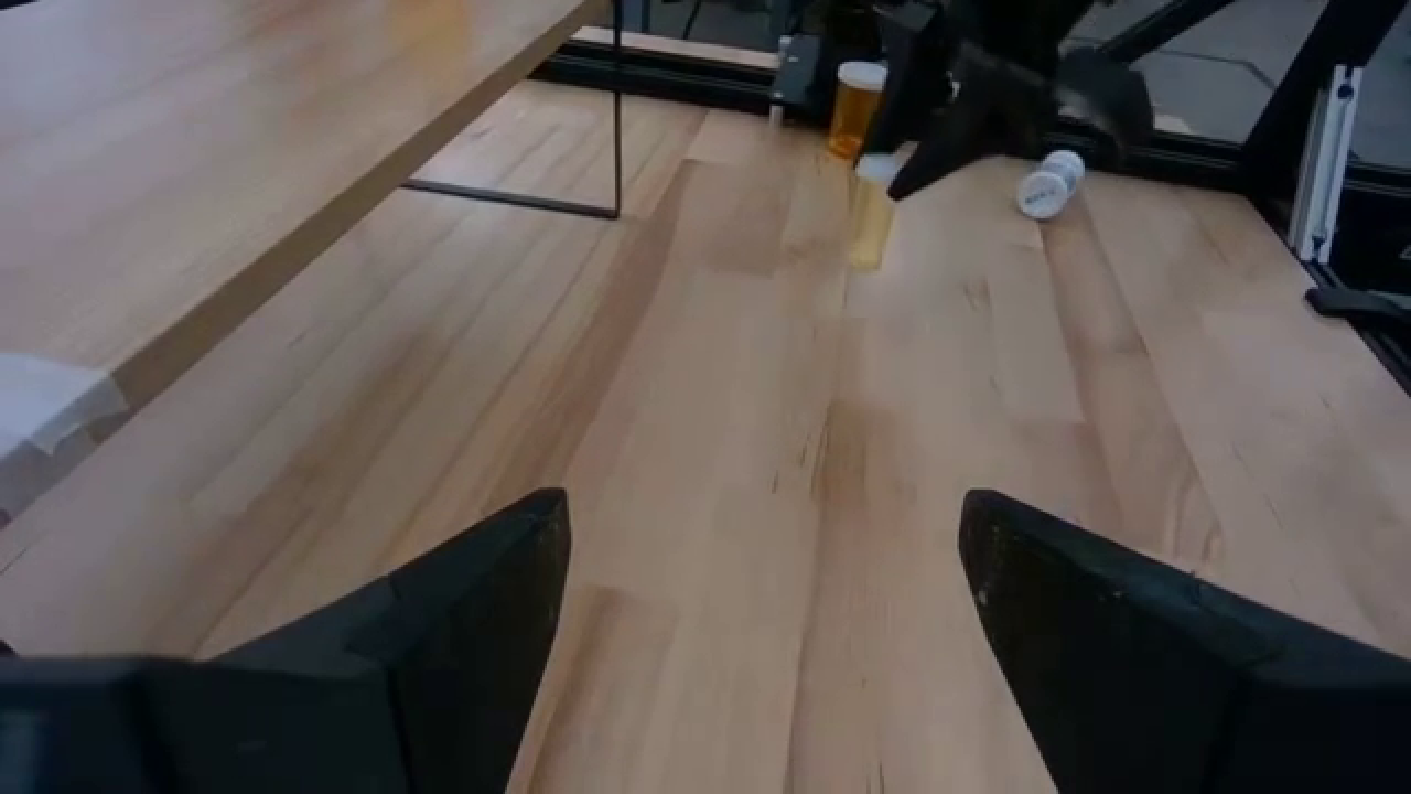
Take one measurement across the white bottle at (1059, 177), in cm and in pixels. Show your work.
Actual span: about 6.2 cm
Opposite edges: (1024, 213), (1079, 158)
Span in the image = sqrt((1079 - 1024)^2 + (213 - 158)^2) = 78 px
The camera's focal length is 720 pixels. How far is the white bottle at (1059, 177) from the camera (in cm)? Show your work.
Distance = focal length * actual span / span in the image = 720 * 6.2 / 78 = 57.2 cm
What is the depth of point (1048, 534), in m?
0.088
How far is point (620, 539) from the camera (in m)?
0.298
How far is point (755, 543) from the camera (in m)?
0.302
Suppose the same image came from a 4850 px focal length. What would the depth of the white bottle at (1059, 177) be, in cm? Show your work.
Distance = focal length * actual span / span in the image = 4850 * 6.2 / 78 = 385.5 cm
